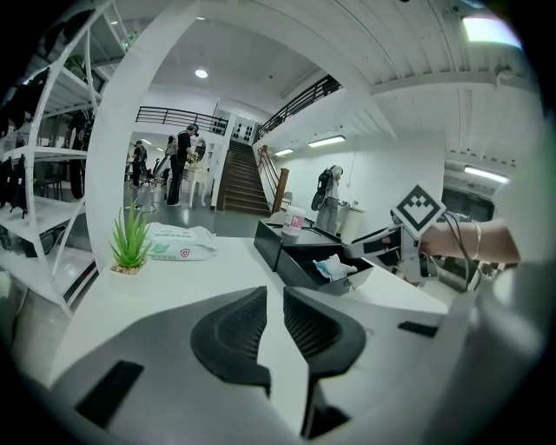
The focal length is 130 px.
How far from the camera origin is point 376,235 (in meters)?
0.204

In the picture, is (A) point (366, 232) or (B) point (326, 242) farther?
(A) point (366, 232)

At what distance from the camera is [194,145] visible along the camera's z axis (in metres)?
2.541

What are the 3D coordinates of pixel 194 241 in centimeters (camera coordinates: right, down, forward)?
(-18.4, 4.1, 26.1)

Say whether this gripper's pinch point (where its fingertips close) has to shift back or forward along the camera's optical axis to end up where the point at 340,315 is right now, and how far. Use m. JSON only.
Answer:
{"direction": "back", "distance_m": 0.051}

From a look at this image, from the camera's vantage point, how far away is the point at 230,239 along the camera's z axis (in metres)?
0.408

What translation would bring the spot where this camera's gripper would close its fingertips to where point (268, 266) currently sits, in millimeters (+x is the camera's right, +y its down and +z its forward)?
(-29, 56, 207)

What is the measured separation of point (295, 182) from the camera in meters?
4.446

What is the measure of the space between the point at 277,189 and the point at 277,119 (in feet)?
10.014

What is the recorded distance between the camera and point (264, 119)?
187.59 inches

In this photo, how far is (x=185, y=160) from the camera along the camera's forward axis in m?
2.202

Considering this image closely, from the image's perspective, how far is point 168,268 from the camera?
0.203m

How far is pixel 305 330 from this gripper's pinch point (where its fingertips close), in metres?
0.043

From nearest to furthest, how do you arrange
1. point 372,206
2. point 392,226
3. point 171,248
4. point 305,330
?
1. point 305,330
2. point 392,226
3. point 171,248
4. point 372,206

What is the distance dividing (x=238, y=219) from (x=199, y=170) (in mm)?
1375

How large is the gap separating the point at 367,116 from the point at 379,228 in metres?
2.240

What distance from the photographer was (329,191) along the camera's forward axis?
2.427 m

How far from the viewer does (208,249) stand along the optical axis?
10.57 inches

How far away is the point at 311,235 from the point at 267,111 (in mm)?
6395

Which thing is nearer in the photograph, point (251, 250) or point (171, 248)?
point (171, 248)

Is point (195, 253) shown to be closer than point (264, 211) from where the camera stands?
Yes

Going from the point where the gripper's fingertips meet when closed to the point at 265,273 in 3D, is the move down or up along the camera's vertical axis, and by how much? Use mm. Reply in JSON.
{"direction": "down", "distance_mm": 62}

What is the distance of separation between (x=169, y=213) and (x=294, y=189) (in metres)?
3.691

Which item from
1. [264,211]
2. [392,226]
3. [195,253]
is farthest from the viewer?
[264,211]

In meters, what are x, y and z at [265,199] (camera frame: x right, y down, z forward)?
(-0.351, -0.687, 3.832)

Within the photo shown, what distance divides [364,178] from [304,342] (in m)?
3.328

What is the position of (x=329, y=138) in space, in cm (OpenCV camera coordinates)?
(124.5, -200.1, 268.8)
